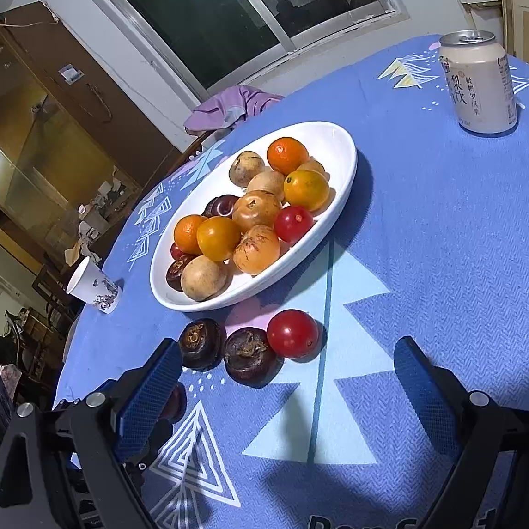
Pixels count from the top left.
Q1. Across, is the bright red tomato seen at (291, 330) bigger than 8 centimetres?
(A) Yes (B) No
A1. (B) No

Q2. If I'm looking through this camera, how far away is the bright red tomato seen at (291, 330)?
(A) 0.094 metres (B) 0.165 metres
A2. (B) 0.165 metres

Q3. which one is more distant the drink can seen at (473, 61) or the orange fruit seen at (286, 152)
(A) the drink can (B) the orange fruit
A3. (B) the orange fruit

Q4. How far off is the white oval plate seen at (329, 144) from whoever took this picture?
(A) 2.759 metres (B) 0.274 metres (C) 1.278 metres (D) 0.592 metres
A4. (B) 0.274 metres

